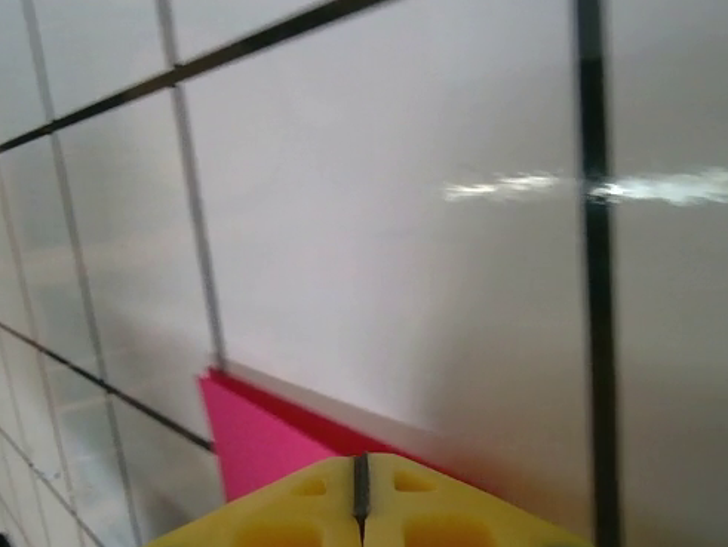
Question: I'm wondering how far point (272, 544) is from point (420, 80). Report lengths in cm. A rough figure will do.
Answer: 7

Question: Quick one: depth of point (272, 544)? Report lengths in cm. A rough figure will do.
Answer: 7

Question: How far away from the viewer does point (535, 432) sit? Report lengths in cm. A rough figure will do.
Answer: 8

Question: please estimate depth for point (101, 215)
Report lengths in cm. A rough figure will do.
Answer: 19

